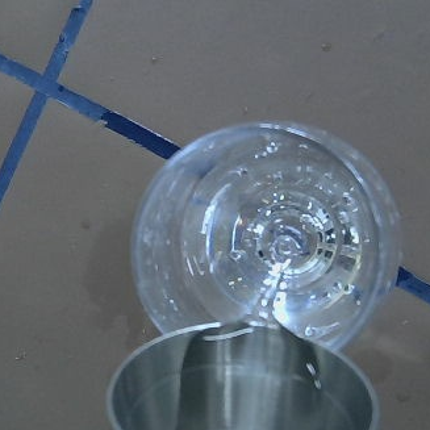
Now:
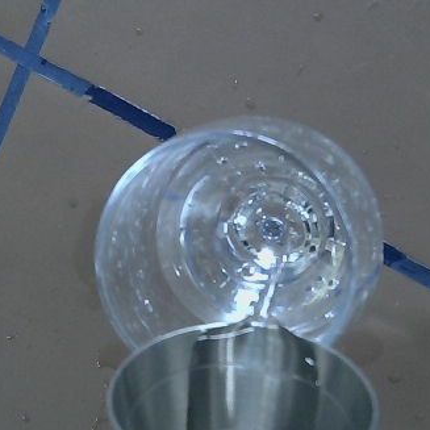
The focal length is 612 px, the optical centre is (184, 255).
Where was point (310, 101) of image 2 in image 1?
[319, 126]
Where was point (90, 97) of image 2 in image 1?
[105, 122]
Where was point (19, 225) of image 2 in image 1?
[31, 246]
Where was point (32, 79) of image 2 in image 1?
[49, 105]
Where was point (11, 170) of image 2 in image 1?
[25, 192]
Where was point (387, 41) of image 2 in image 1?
[392, 70]
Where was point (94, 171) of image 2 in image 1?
[107, 193]
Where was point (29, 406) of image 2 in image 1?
[36, 428]
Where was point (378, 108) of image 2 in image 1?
[384, 133]
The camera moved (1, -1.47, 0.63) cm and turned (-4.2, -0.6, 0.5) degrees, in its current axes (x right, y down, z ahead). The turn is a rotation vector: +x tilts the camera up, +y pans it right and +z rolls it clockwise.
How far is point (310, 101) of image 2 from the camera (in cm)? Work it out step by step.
Match in image 1: (319, 126)
Lens distortion: small
With the camera's turn undone = (319, 126) rotated by (4.2, 0.6, -0.5) degrees = (327, 77)
Parallax in y = 77 - 101 = -24 px
Pixels from centre = 77 - 255 = -178 px
Depth = (focal length * move down - pixels from centre * move ahead) / parallax = (612 * (-1.47) - (-178) * 0.63) / (-24) = (-899.64 - (-112.14)) / (-24) = -787.5 / (-24) = 32.8 cm
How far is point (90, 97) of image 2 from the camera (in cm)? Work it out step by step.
Match in image 1: (105, 122)
Lens distortion: small
With the camera's turn undone = (105, 122) rotated by (4.2, 0.6, -0.5) degrees = (109, 75)
Parallax in y = 75 - 97 = -22 px
Pixels from centre = 75 - 255 = -180 px
Depth = (focal length * move down - pixels from centre * move ahead) / parallax = (612 * (-1.47) - (-180) * 0.63) / (-22) = (-899.64 - (-113.4)) / (-22) = -786.24 / (-22) = 35.7 cm
